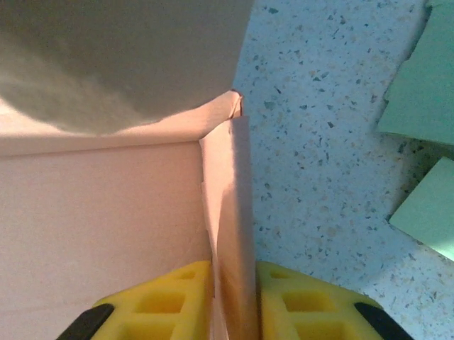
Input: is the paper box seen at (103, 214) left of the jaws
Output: Yes
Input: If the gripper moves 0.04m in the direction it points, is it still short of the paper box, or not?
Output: No
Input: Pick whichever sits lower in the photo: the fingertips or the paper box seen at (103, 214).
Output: The fingertips
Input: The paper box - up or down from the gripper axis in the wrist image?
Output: Up
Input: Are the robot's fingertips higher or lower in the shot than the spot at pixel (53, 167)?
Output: Lower
